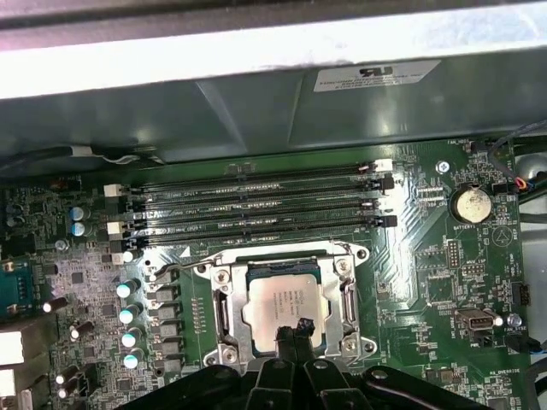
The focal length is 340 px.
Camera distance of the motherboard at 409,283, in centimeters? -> 20.2 cm from the camera.
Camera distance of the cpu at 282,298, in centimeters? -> 19.4 cm from the camera.
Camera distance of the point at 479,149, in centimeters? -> 20.0 cm from the camera.
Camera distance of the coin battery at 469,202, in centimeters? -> 19.5 cm from the camera.
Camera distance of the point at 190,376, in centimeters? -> 10.2 cm from the camera.
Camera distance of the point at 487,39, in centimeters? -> 5.1 cm from the camera.
